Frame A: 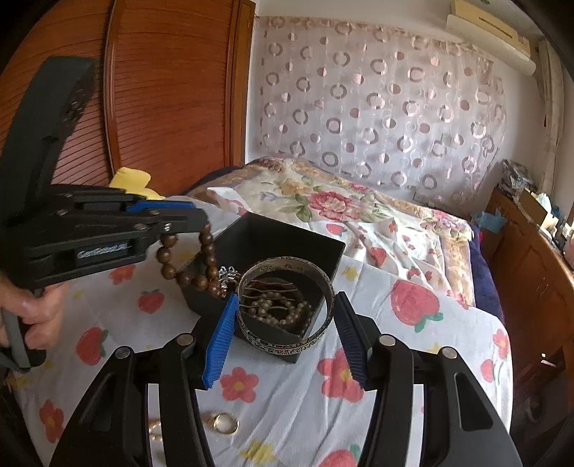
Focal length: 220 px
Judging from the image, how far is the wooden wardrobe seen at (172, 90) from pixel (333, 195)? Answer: 94.1 cm
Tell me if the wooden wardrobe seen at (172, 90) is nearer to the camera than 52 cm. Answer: no
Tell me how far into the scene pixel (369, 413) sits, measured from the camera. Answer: 14.1 cm
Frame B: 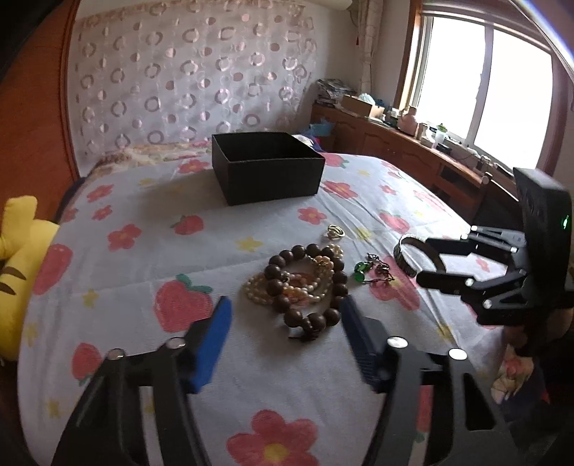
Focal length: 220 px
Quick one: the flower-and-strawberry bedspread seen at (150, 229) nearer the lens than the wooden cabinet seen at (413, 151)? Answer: yes
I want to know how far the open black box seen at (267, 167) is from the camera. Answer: 24.1 cm
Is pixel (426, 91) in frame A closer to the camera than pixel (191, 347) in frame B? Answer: no
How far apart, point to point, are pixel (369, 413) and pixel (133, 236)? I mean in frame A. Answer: 21.8 cm
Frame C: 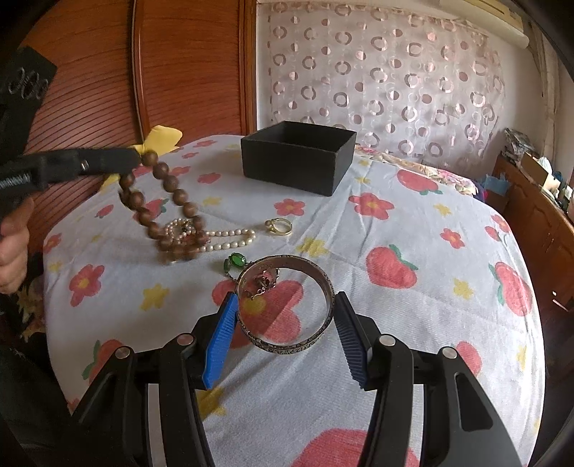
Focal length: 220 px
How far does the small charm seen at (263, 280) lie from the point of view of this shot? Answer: 16.3 cm
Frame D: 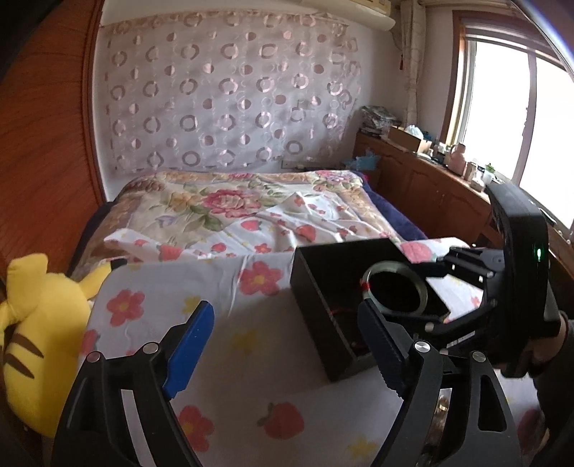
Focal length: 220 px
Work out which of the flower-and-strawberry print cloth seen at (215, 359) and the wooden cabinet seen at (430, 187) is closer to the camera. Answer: the flower-and-strawberry print cloth
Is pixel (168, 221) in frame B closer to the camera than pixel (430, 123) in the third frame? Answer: yes
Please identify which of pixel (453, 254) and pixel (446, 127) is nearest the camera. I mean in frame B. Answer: pixel (453, 254)
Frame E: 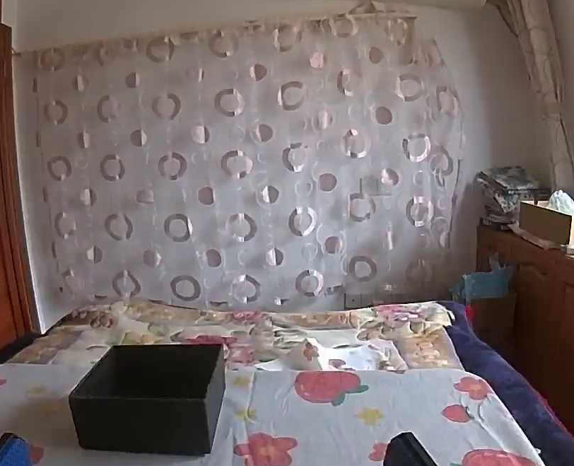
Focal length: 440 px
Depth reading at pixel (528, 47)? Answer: 186.2 cm
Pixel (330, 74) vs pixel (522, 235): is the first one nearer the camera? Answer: no
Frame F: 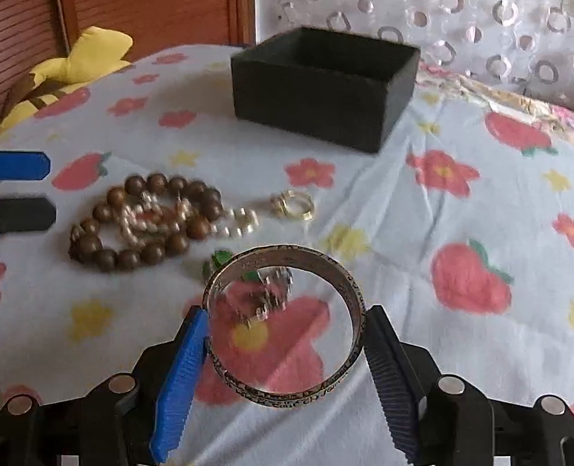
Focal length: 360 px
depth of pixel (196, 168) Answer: 24.3 cm
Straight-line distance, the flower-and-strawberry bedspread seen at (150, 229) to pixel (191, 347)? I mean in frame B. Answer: 18.5 cm
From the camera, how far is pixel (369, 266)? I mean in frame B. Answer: 20.9 cm
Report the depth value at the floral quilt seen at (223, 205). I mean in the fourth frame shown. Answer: 93.0 cm
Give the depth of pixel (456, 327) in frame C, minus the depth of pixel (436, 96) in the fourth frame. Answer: -118.5 cm
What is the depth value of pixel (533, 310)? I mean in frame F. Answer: 15.6 cm
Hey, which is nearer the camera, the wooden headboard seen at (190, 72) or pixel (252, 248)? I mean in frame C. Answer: pixel (252, 248)
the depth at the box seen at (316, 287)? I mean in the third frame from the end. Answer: 18.2 cm
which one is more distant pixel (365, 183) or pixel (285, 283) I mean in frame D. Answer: pixel (365, 183)
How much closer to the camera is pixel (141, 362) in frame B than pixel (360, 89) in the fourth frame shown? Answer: 160.9 cm
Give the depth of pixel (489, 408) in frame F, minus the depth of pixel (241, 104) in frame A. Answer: -176.5 cm
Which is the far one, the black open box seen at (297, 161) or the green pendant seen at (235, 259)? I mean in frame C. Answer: the black open box
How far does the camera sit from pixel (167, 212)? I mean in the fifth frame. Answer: 221.1 cm
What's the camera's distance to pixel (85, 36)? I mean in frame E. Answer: 210.3 cm
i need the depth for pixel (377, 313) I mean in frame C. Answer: 14.2 cm
